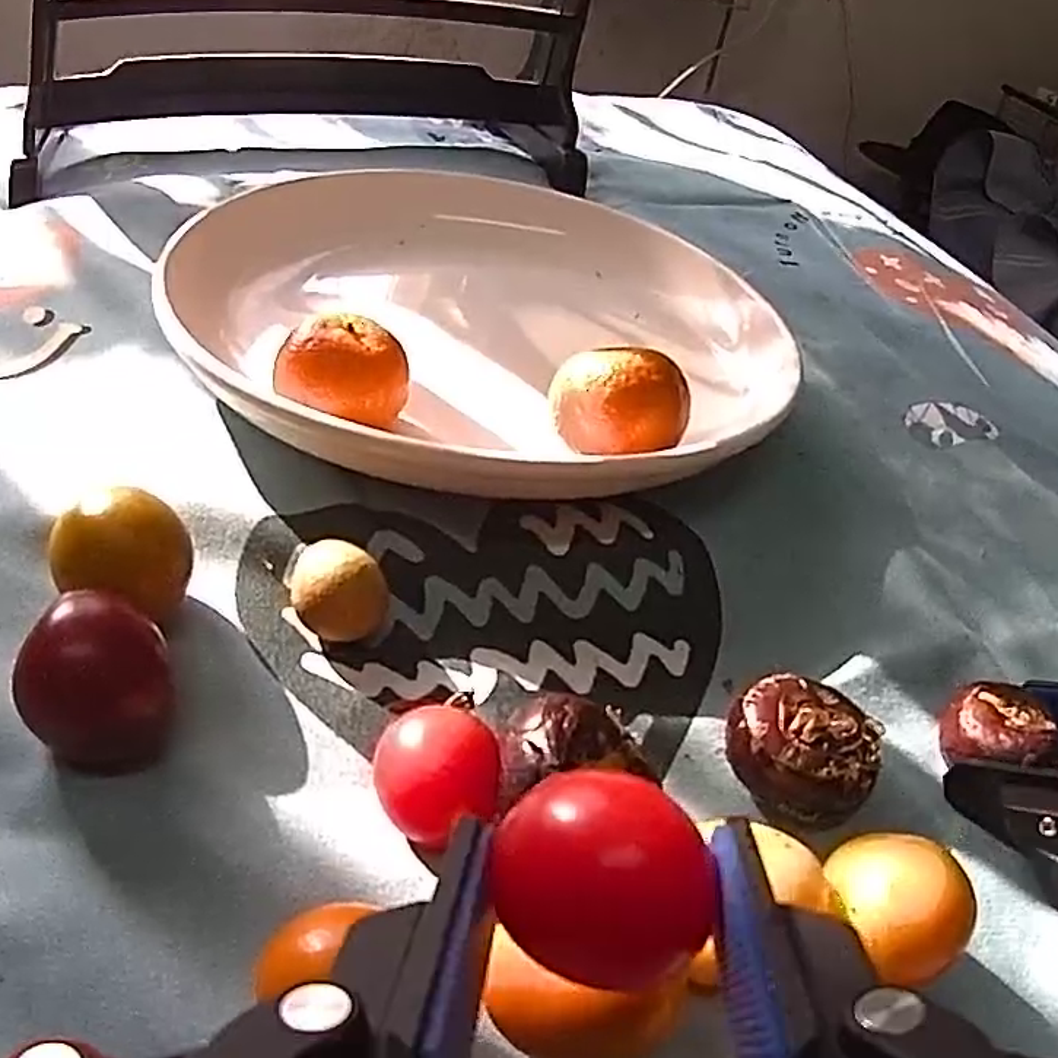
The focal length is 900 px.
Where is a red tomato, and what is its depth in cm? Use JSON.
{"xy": [601, 882], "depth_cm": 10.5}
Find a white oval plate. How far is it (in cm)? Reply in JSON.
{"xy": [489, 282], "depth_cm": 39.1}
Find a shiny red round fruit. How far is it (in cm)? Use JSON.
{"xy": [91, 670], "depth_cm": 17.1}
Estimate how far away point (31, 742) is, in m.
0.183
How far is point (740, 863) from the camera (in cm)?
10.6
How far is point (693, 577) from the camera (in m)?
0.285
